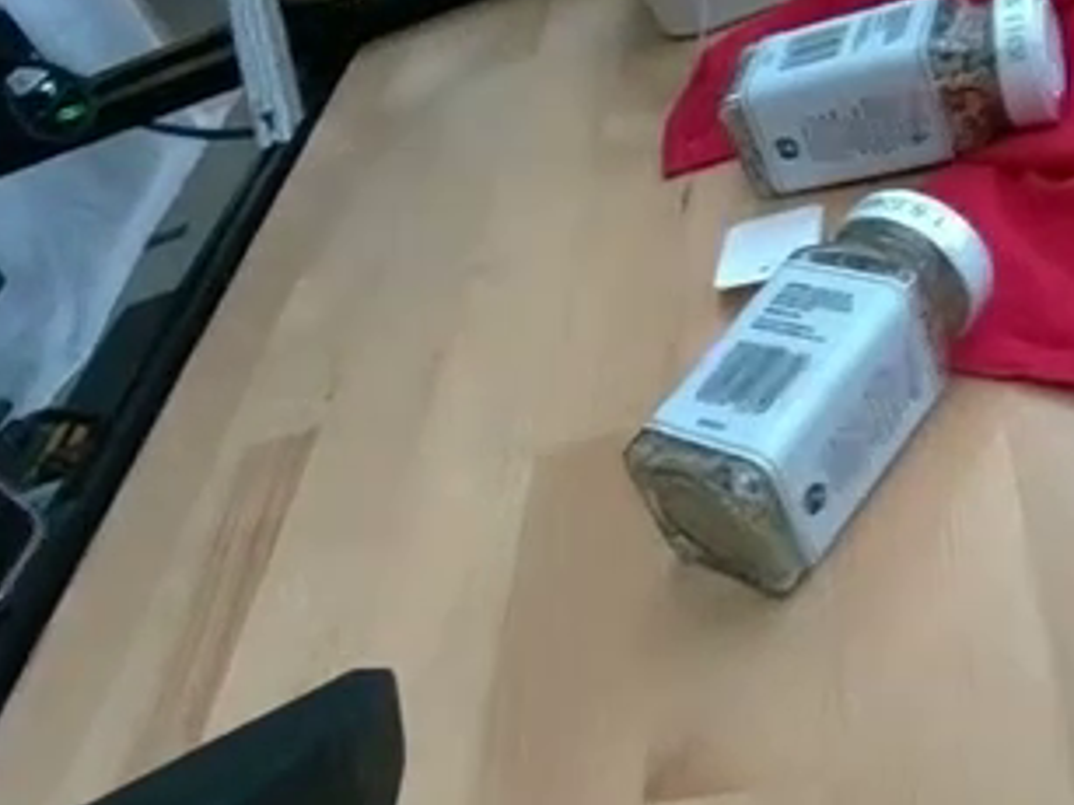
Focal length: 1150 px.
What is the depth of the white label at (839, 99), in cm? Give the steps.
Physical size ≈ 6.0 cm
Edge pixels: (751, 118), (929, 80)
Apparent size = sqrt((929 - 751)^2 + (118 - 80)^2) = 182 px
Depth = focal length * physical size / apparent size = 1150 * 6.0 / 182 = 37.9 cm
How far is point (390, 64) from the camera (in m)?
0.647
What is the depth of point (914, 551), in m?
0.281
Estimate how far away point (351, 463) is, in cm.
39.1
